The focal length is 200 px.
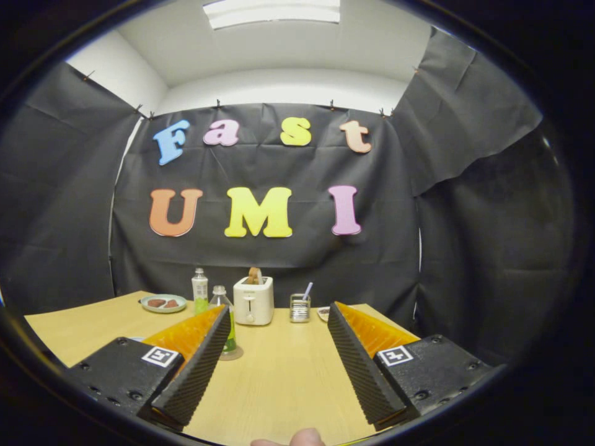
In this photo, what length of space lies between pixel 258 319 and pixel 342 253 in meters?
0.544

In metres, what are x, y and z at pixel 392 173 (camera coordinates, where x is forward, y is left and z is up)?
(1.016, -0.543, 0.325)

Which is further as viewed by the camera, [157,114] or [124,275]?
[157,114]

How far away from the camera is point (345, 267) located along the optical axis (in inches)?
36.88

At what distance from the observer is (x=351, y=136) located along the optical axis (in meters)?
1.089

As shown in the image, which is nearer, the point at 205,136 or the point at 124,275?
the point at 124,275

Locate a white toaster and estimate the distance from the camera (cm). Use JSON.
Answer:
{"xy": [253, 301], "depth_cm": 59.9}

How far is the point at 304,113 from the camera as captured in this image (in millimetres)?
1124

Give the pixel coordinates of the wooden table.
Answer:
(282, 384)

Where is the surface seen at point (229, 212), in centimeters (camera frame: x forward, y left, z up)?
(94.4, 33.3, 5.9)

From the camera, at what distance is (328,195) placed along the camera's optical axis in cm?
101.3

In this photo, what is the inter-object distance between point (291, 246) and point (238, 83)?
5.085 ft

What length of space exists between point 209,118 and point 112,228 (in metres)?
1.015

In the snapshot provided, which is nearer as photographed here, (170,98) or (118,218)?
(118,218)

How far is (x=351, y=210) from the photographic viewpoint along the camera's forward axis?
99.2 centimetres

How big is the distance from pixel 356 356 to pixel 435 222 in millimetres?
957

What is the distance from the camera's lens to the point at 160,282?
0.792 meters

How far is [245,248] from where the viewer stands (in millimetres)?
913

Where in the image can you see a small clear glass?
(299, 307)

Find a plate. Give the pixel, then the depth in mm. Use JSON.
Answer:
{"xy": [163, 303], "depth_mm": 609}

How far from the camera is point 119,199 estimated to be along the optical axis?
0.833 meters
